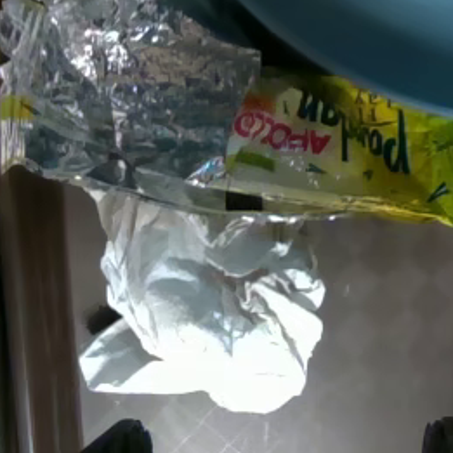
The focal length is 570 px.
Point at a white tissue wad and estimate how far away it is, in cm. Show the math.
Pixel: (207, 308)
Edges: (106, 292), (321, 323)
Span in the image = √((321 - 106)² + (323 - 292)²) = 217 px
True span ≈ 5.9 cm
Depth = focal length · true span / span in the image = 570 · 5.9 / 217 = 15.5 cm
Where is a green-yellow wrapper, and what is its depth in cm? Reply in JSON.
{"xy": [358, 144], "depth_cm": 15.7}
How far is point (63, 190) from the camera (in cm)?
16.8
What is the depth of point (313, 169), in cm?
14.5
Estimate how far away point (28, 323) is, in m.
0.164
